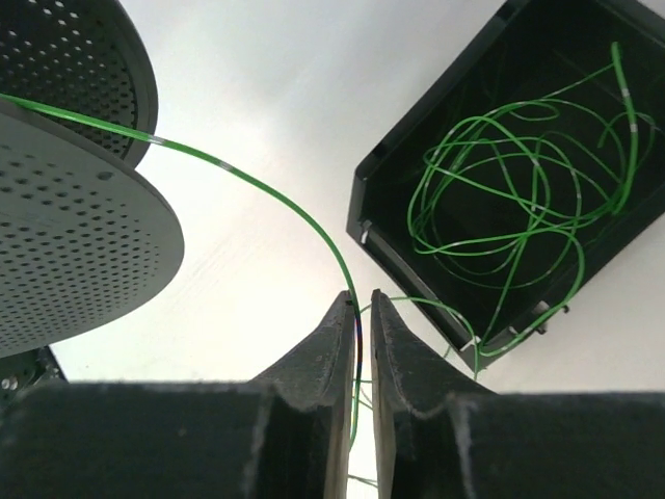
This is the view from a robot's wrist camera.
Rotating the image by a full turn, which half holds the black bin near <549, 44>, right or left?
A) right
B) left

A) right

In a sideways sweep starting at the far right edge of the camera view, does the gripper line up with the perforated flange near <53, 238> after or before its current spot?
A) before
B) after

B) after

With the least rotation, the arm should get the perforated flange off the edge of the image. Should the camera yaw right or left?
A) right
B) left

A) right

